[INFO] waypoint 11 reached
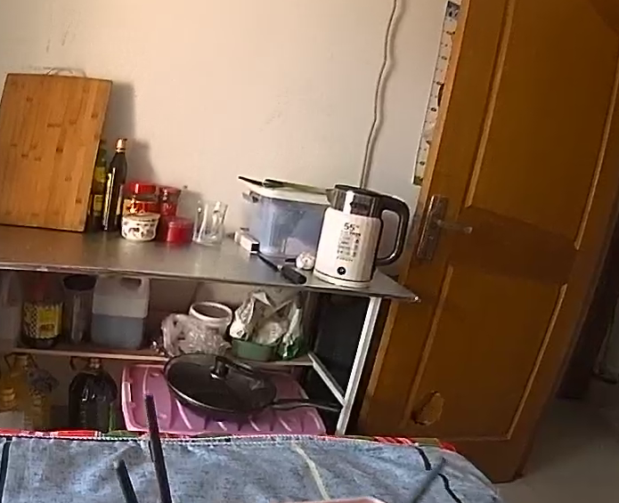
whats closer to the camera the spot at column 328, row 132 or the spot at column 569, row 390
spot at column 328, row 132

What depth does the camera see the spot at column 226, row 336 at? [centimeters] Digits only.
162

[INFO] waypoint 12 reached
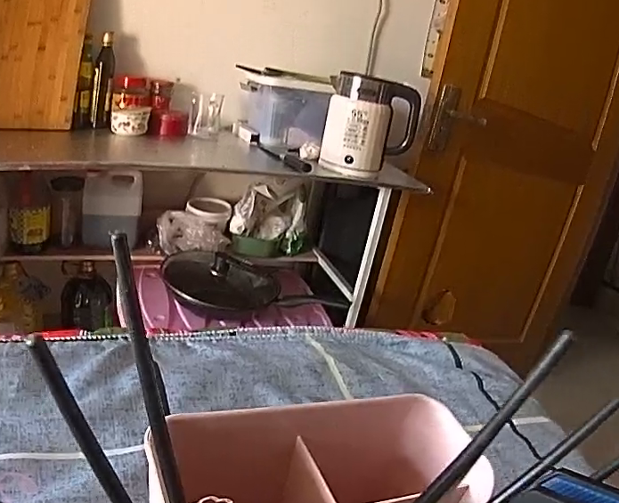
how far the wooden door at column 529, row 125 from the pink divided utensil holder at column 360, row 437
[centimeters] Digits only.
146

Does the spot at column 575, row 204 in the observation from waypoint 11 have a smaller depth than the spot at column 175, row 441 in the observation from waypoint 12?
No

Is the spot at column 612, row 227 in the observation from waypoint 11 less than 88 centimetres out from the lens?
No

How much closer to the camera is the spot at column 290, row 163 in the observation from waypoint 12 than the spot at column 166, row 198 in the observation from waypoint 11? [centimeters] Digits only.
32

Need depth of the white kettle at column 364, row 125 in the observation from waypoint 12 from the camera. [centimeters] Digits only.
122

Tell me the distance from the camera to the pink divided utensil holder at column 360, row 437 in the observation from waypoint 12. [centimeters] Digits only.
25

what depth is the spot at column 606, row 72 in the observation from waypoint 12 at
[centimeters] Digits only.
150

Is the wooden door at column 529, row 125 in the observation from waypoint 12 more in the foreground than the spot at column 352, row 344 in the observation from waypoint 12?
No

